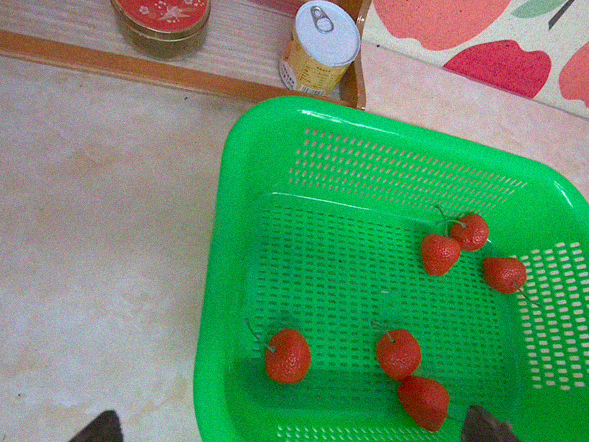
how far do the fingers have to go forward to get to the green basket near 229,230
About 0.136 metres

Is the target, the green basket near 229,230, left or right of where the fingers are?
Left

